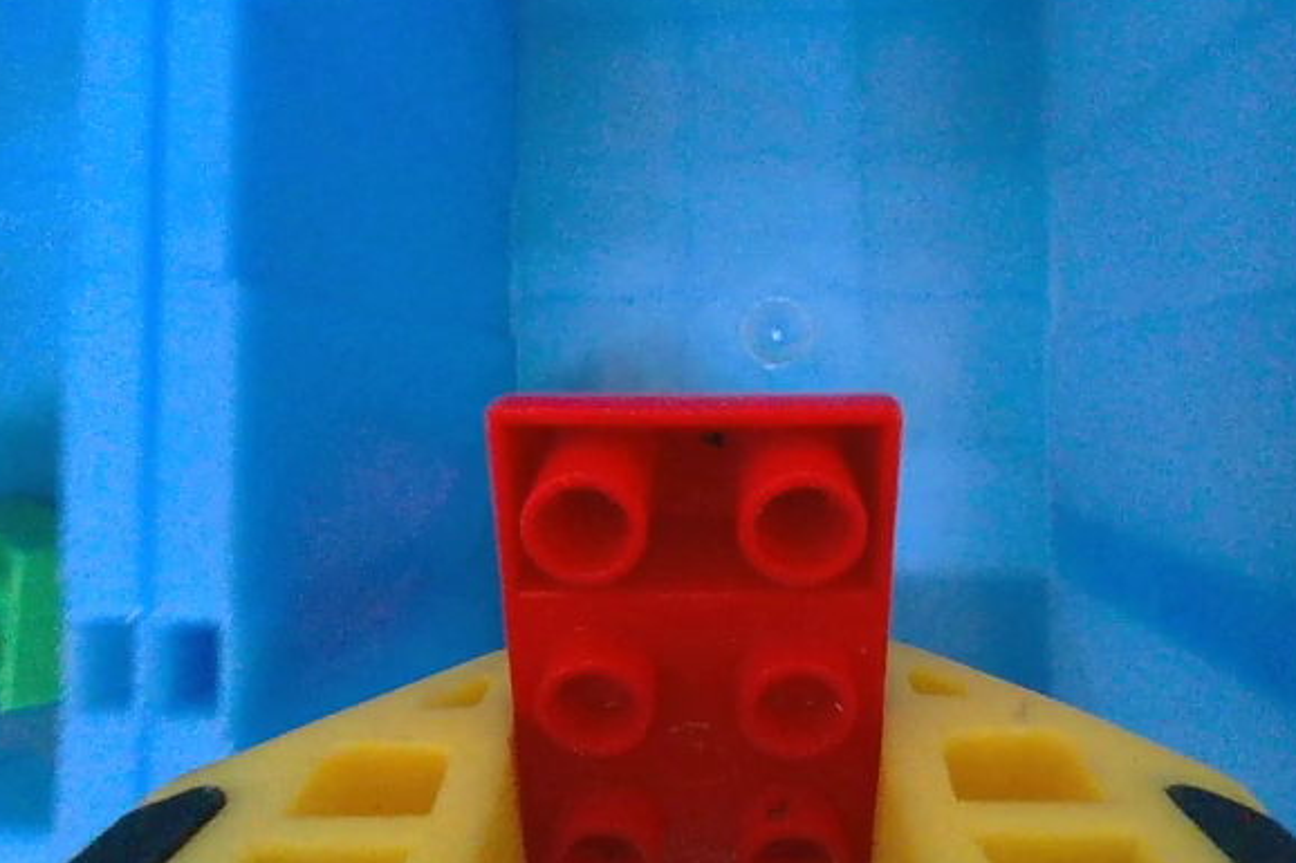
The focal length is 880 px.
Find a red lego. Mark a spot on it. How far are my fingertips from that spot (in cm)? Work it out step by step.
Where the fingertips would meet: pixel (694, 693), depth ≈ 9.3 cm
Red lego: pixel (693, 545), depth ≈ 6.9 cm
Ahead = object depth − fingertip depth = 6.9 − 9.3 = -2.4 cm
Right of the fingertips ≈ 0.0 cm
Down from the fingertips ≈ -2.1 cm
Total distance = √(ahead² + right² + down²) = √((-2.4)² + 0.0² + (-2.1)²) = 3.2 cm
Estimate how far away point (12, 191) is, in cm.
22.8
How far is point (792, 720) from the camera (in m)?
0.07
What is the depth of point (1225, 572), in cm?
12.9
